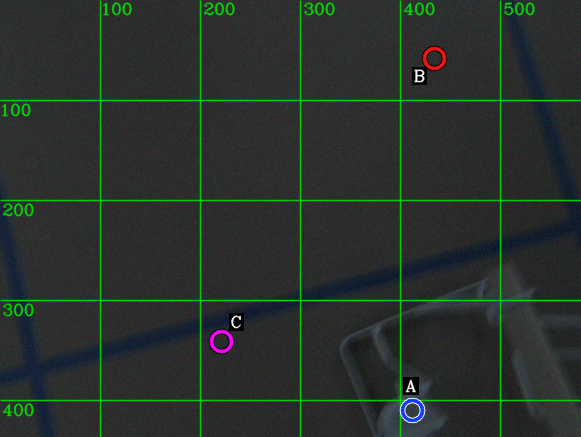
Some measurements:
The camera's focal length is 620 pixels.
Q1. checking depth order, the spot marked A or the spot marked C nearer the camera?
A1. spot marked A

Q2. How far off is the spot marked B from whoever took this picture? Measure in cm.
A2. 47.1

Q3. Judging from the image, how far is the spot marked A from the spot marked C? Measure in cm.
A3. 19.3

